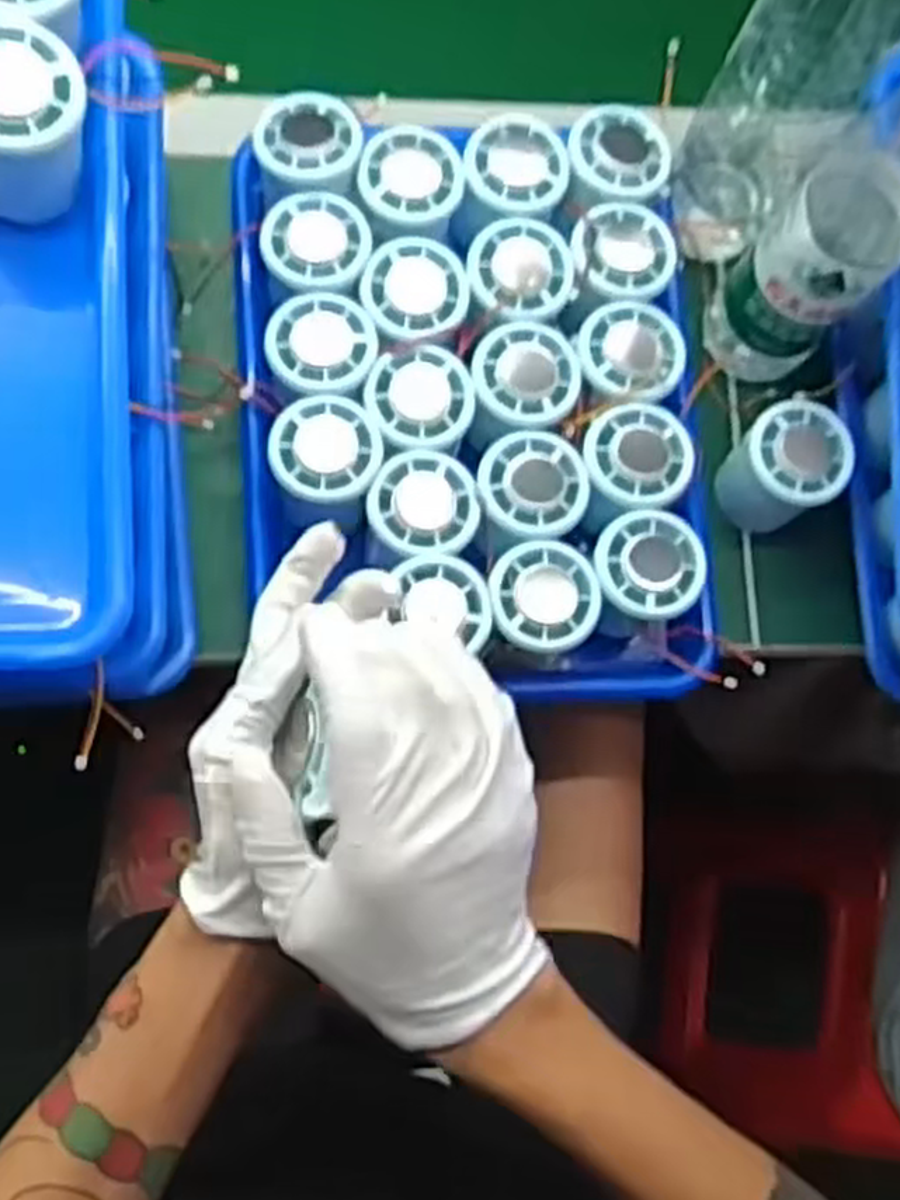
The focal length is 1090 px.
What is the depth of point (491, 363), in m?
0.562
